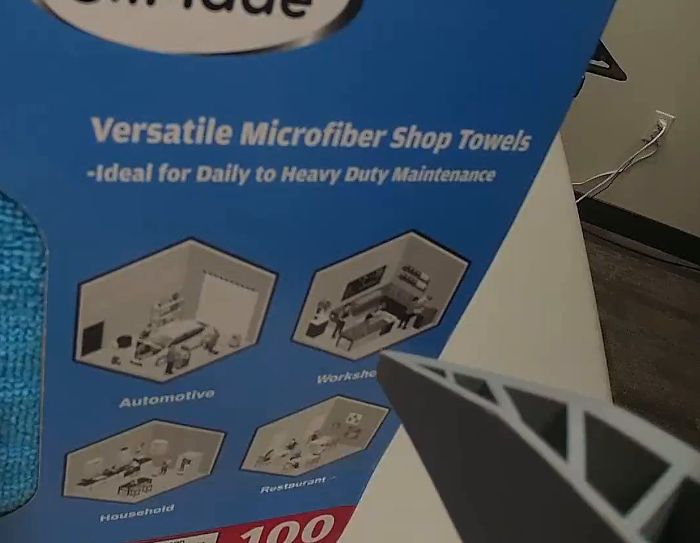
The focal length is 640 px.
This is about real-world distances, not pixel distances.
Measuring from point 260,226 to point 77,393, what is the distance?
0.202 feet

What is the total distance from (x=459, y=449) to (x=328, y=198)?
6.1 centimetres

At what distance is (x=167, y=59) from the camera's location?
10.3cm

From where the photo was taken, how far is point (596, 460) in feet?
0.281

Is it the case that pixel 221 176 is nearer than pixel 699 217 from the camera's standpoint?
Yes

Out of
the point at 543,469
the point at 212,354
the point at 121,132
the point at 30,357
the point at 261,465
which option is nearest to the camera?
the point at 543,469

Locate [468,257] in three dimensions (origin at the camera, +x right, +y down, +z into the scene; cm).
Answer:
(3.1, -0.3, 17.2)

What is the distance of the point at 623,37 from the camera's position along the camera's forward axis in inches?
92.45

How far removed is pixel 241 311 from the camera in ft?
0.496

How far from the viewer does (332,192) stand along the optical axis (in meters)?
0.139

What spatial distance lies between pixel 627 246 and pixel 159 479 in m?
2.731

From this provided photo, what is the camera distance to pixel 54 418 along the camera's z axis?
0.487 ft

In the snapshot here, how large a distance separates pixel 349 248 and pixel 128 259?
5.2cm

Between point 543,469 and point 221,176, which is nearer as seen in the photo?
point 543,469

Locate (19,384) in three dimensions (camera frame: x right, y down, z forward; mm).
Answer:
(-74, 28, 136)

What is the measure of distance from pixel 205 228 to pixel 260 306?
29 mm

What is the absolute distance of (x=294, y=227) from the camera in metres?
0.140

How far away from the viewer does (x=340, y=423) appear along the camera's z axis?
0.659 ft

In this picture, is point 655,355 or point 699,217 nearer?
point 655,355

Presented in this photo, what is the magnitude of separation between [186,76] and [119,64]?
0.041 ft

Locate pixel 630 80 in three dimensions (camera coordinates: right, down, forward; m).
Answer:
(1.041, -0.678, 2.433)

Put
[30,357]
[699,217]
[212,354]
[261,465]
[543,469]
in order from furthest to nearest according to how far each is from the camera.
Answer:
[699,217] → [261,465] → [212,354] → [30,357] → [543,469]

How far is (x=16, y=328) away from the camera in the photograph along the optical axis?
0.125 metres
